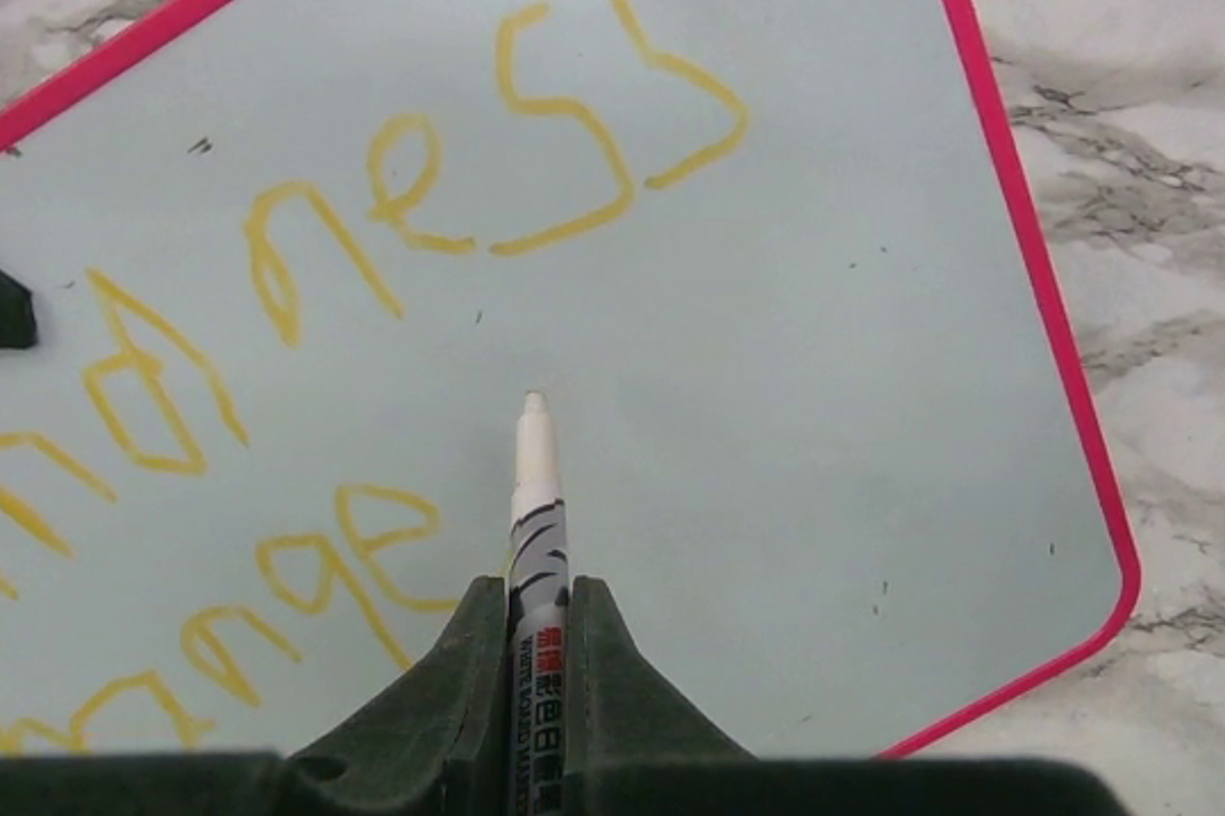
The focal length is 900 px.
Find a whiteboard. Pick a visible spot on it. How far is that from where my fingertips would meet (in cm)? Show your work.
Where the fingertips would meet: at (549, 600), depth ≈ 14.9 cm
Whiteboard: at (687, 182), depth ≈ 20.4 cm
Ahead = object depth − fingertip depth = 20.4 − 14.9 = 5.5 cm
Right of the fingertips ≈ 2.9 cm
Down from the fingertips ≈ -8.8 cm
Straight-line distance = √(ahead² + right² + down²) = √(5.5² + 2.9² + (-8.8)²) = 10.8 cm
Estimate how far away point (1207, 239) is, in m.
0.316
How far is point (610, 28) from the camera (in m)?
0.189
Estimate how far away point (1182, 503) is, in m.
0.302
